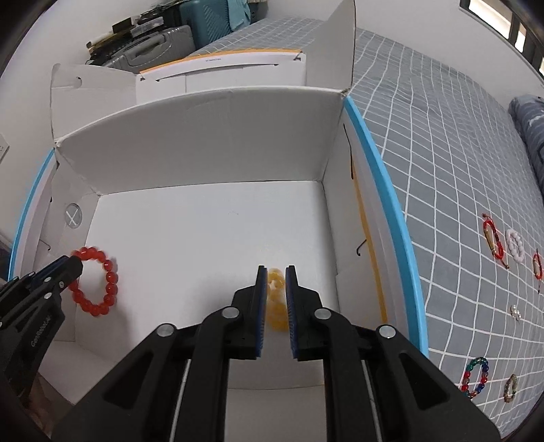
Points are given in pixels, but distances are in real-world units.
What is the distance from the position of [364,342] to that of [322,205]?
7.09 inches

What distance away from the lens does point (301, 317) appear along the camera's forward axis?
74 millimetres

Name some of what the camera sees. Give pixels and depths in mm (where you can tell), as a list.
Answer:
- box [204, 136]: 178 mm
- grey grid-patterned bed [442, 170]: 279 mm
- yellow bead bracelet [276, 299]

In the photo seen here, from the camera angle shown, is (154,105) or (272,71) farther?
(272,71)

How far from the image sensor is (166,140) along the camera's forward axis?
0.175 meters

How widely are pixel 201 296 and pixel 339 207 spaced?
0.155 metres

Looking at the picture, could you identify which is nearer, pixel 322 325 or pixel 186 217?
pixel 322 325

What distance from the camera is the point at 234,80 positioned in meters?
0.315

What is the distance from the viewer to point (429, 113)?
1.272ft

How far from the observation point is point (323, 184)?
0.790ft

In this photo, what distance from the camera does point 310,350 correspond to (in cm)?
6.0

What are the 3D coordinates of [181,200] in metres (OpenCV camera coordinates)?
(-0.114, -0.025, 0.231)

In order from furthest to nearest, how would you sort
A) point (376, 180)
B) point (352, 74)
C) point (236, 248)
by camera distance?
1. point (236, 248)
2. point (352, 74)
3. point (376, 180)

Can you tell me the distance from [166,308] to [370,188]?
207 mm

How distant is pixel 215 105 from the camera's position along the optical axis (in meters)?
0.150

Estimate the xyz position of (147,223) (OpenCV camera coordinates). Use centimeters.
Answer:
(-15.7, 0.3, 21.7)

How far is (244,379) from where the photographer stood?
0.149m

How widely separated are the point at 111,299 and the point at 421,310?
269 millimetres
